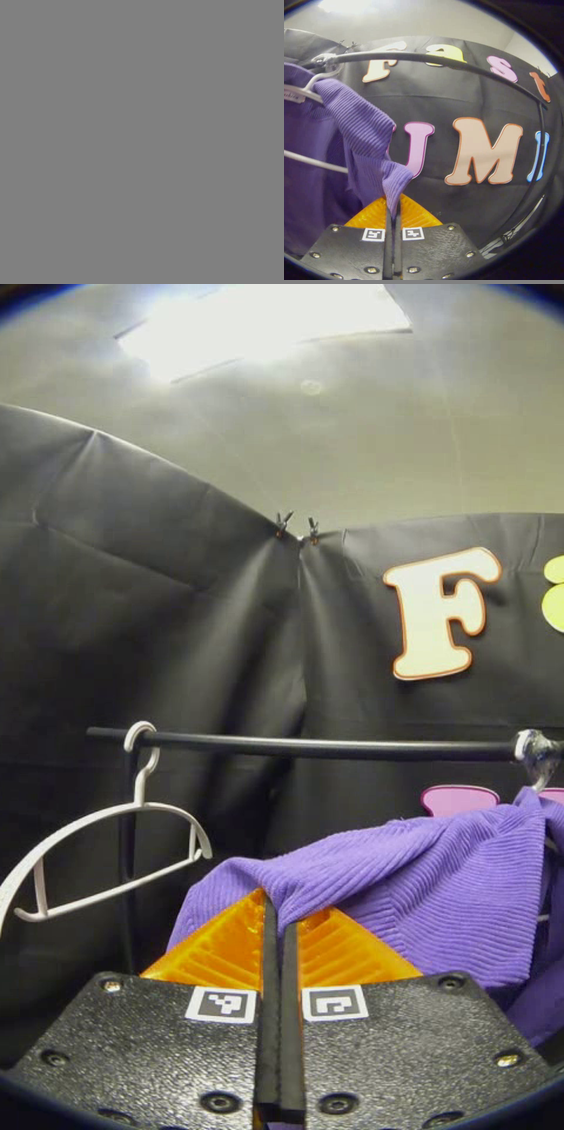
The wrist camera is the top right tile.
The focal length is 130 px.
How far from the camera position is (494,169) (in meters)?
0.465

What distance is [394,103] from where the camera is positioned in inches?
21.16

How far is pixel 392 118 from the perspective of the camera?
1.751 feet

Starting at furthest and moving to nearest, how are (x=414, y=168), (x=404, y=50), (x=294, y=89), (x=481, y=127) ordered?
(x=404, y=50) > (x=414, y=168) > (x=481, y=127) > (x=294, y=89)

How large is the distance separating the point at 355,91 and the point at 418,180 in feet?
2.068

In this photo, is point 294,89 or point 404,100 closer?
point 294,89

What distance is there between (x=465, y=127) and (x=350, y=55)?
437mm

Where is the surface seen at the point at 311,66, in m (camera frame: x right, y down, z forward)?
(-0.177, -0.153, 0.107)

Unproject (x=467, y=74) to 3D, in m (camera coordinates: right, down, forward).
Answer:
(0.246, -0.369, 0.522)

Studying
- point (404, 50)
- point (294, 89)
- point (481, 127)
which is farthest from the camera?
point (404, 50)

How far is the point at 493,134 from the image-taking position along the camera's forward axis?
1.541ft

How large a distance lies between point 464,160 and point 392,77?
0.560 meters

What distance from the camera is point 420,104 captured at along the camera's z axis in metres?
0.520

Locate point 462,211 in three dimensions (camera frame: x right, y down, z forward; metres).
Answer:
(0.205, 0.365, 0.469)

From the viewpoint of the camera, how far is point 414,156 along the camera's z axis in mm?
505

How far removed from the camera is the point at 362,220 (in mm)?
70

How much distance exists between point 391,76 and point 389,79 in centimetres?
2.2

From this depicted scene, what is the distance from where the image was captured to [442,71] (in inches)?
21.05

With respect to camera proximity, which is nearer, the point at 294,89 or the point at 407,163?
the point at 294,89

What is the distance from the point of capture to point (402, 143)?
0.520m

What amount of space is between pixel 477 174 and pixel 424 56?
49.0cm

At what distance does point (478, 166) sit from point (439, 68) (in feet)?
1.796

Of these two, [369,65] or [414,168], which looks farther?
[369,65]
